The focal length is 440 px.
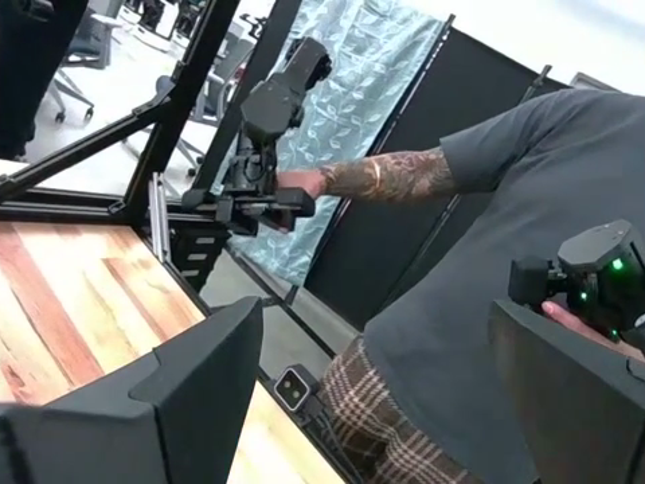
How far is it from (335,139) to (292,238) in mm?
672

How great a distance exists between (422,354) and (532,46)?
3.200 m

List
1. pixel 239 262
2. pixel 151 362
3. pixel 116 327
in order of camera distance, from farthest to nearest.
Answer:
pixel 239 262
pixel 116 327
pixel 151 362

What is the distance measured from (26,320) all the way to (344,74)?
2.176 meters

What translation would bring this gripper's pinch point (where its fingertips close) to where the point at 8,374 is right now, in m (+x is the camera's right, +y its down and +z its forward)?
(-0.324, 0.110, 0.331)

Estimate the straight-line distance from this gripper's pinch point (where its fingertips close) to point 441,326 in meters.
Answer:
0.524

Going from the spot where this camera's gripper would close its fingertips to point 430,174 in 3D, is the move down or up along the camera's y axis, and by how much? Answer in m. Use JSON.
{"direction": "up", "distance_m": 0.125}

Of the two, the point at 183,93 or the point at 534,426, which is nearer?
the point at 534,426

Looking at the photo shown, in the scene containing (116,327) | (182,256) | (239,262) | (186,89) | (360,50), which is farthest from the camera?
(239,262)

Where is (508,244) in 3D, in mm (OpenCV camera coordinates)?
(245, 3, 561)

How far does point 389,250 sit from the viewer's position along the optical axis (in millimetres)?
2464

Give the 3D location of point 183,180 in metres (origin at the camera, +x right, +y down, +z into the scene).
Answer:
(-1.052, -0.464, 3.373)

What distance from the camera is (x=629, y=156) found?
20.01 inches

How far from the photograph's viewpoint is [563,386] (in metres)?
0.076

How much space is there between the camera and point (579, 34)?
2.907 m

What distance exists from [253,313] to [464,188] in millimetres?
628

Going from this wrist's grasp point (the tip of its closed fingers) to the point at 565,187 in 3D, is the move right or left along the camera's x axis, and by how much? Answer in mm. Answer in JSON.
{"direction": "right", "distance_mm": 290}

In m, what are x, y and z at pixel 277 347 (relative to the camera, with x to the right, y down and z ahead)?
(-0.228, 0.542, 2.246)

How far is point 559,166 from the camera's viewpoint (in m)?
0.552

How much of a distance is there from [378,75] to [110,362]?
2.124m

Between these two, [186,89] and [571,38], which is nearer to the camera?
[186,89]

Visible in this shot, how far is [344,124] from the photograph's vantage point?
7.942ft

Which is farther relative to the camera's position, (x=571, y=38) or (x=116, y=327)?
(x=571, y=38)

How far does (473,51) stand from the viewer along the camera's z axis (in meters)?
2.122

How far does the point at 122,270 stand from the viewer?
26.30 inches

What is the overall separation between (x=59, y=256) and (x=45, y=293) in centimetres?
8.9

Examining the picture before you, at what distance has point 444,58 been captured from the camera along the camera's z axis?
2186mm
